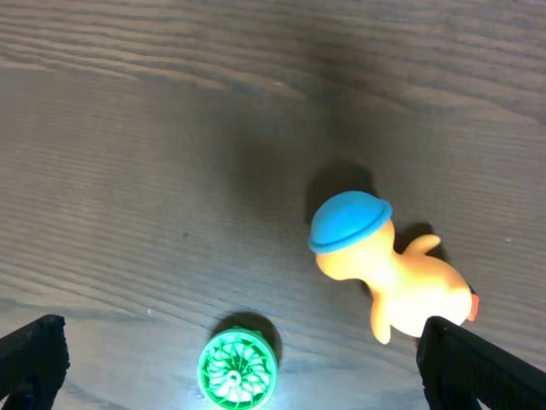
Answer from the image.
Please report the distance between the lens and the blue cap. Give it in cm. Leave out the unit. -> 21.3
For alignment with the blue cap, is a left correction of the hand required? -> Nope.
